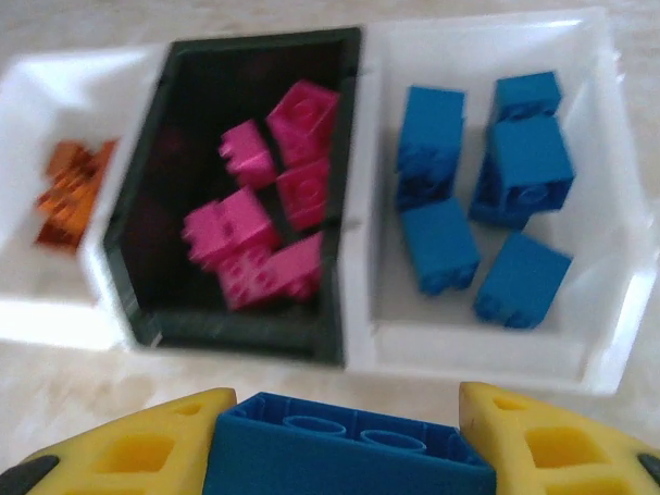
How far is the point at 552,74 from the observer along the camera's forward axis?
0.758 feet

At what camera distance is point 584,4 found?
314 millimetres

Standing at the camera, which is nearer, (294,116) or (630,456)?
(630,456)

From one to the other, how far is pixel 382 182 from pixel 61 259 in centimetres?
23.7

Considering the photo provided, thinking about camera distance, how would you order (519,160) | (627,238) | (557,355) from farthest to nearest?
(519,160), (557,355), (627,238)

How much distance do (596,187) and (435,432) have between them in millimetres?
168

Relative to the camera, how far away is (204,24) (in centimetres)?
38.4

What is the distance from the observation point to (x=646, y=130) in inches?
10.45

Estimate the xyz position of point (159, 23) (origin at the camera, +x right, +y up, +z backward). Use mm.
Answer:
(-160, 210, -398)

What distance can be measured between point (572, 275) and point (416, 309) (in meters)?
0.081

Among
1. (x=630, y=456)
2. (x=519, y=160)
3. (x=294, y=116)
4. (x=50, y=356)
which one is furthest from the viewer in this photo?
(x=50, y=356)

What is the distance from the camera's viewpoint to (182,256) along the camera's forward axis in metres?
0.260

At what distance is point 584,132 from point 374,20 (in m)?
0.211

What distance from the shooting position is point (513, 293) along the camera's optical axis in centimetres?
20.8

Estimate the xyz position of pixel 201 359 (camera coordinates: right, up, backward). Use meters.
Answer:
(-0.078, -0.068, -0.260)

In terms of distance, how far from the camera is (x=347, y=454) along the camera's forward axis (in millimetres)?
65

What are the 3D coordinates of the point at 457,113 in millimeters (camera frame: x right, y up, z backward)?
(68, 71, -227)

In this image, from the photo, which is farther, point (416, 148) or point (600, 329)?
point (416, 148)

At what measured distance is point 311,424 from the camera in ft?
0.268

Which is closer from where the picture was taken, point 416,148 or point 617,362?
point 617,362

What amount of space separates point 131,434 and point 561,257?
0.206 metres

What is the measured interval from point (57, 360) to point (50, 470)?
0.263m

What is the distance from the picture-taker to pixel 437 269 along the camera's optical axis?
0.219 meters
